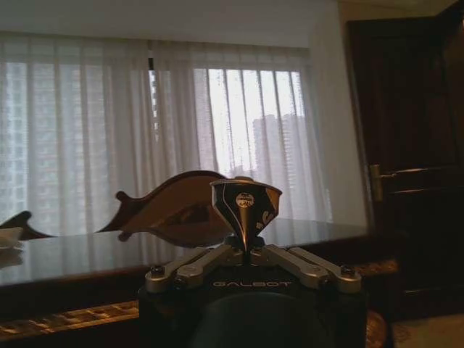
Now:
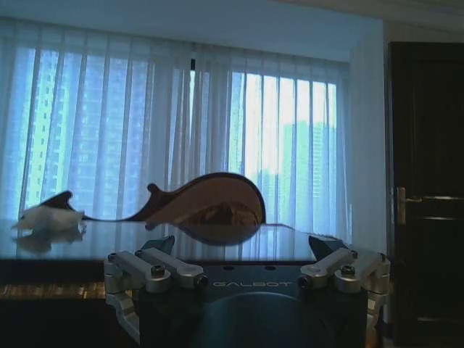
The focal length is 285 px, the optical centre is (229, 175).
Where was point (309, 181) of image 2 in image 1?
[284, 171]
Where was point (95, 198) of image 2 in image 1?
[61, 216]
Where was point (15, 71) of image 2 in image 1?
out of view
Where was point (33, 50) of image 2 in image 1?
out of view
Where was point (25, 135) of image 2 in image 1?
out of view
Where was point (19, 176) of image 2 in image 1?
out of view
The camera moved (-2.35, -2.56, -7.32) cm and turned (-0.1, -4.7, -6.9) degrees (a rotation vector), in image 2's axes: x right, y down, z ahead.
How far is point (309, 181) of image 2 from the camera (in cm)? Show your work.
Match in image 1: (284, 171)
Lens distortion: small
Without the rotation = (284, 171) rotated by (0.1, 4.7, 6.9) degrees = (309, 179)
Disparity in y = 179 - 181 = -2 px, too small to triangulate
Depth ≈ 259.0 cm
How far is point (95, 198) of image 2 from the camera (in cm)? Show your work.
Match in image 1: (61, 216)
Lens distortion: small
Without the rotation = (61, 216) rotated by (0.1, 4.7, 6.9) degrees = (88, 196)
Disparity in x = 88 - 95 = -7 px, too small to triangulate
Depth ≈ 224.9 cm
